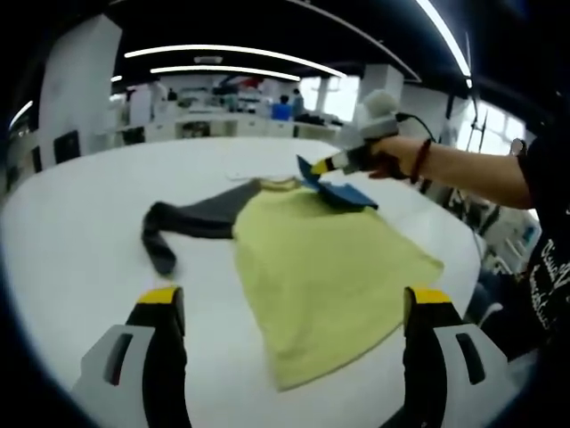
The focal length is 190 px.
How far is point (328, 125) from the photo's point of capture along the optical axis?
2848 mm

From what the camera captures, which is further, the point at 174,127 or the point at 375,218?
the point at 174,127

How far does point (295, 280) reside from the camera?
0.241 m

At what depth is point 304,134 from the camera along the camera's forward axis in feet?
11.092

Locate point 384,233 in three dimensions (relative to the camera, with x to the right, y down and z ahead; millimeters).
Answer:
(198, 50, 374)

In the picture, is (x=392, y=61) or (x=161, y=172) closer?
(x=161, y=172)

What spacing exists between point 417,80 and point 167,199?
568.6cm

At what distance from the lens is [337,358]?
15.0 cm

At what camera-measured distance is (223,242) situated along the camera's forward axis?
11.10 inches

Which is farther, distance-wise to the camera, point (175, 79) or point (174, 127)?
point (175, 79)

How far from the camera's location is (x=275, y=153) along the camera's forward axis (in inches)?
30.63

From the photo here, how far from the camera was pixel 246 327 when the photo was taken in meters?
0.172

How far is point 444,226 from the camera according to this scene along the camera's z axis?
0.464m

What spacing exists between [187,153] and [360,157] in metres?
0.654

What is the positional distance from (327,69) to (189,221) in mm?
6079

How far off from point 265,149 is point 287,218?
0.553m

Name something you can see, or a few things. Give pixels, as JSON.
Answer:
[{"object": "white table", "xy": [79, 231]}]

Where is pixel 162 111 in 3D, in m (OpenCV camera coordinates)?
(-1.480, -1.112, 1.564)
